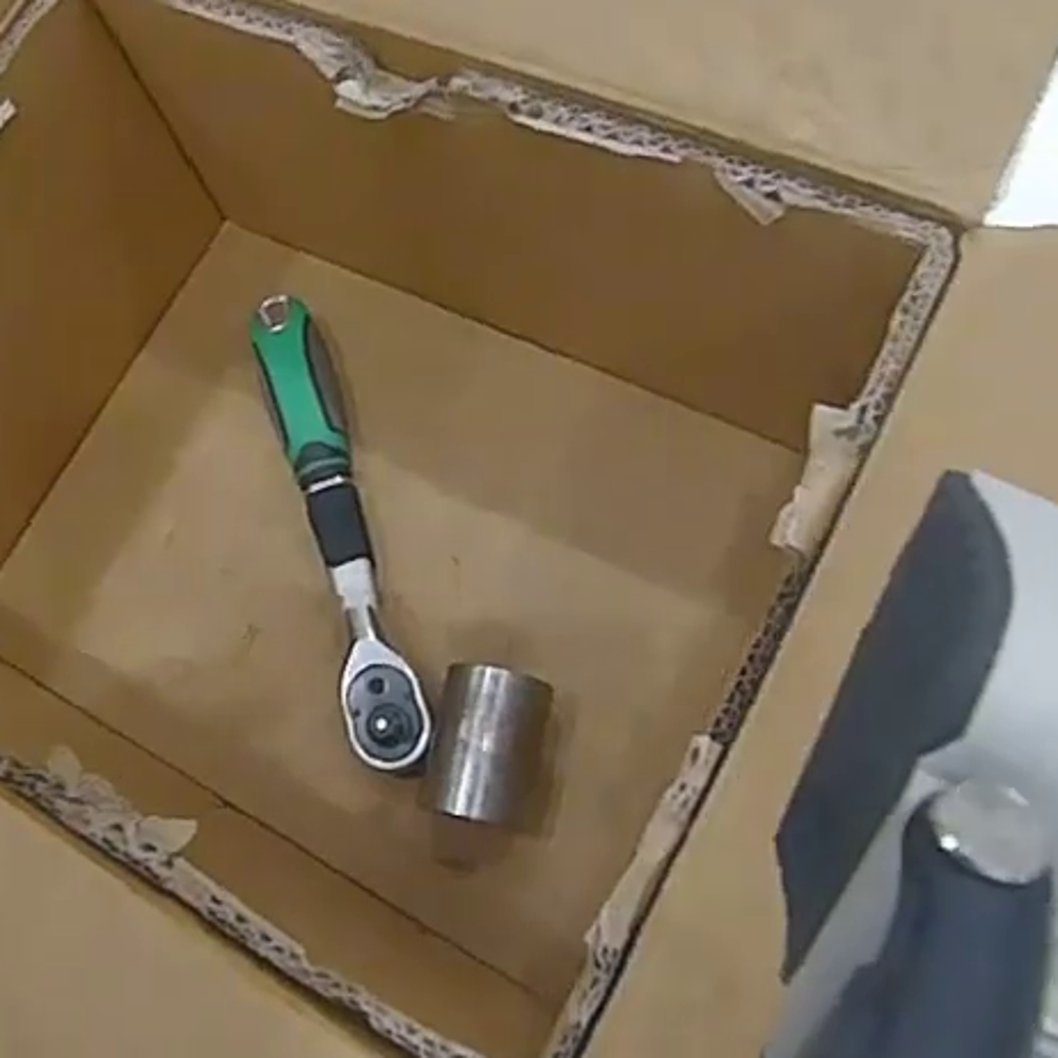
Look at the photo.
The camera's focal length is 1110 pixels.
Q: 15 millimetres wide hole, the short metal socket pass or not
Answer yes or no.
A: No
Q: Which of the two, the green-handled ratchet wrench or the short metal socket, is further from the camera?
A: green-handled ratchet wrench
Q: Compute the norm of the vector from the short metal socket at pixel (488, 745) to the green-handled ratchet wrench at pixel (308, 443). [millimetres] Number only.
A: 134
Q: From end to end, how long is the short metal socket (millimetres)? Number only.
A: 52
